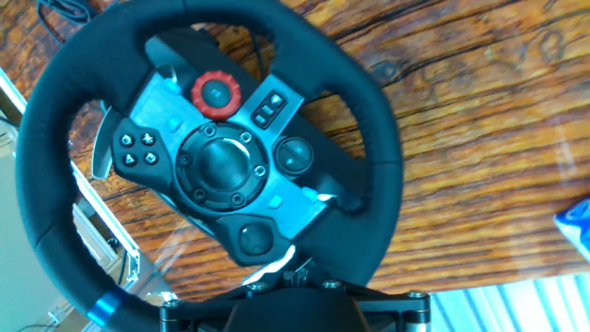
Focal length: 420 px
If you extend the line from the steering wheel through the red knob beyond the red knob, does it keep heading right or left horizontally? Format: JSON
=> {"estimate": "right"}
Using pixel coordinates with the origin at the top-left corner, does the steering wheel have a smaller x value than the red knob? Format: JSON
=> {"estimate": "yes"}
